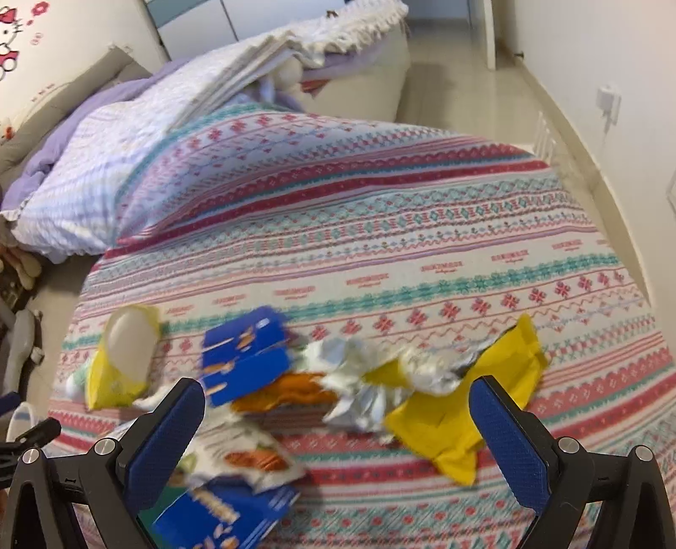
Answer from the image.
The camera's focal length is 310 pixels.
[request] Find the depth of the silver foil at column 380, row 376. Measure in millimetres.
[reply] 193 mm.
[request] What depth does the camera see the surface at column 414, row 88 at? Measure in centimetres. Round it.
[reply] 136 cm.
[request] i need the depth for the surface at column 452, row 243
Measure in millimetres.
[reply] 306 mm.
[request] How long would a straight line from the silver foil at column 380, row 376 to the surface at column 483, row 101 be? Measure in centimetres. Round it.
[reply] 147 cm.
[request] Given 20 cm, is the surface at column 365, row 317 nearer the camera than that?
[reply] No.
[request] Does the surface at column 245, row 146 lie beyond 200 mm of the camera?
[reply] Yes.
